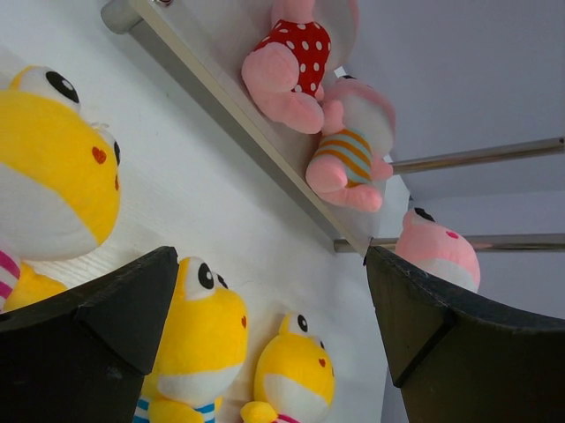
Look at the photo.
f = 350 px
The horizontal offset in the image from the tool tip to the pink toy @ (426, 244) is 0.173 metres right.
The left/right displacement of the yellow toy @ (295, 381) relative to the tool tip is 0.017 metres right.
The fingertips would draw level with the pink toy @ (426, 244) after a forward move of 0.147 metres.
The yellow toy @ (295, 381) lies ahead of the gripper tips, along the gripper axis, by 0.017 metres.
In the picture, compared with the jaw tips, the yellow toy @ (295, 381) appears lower.
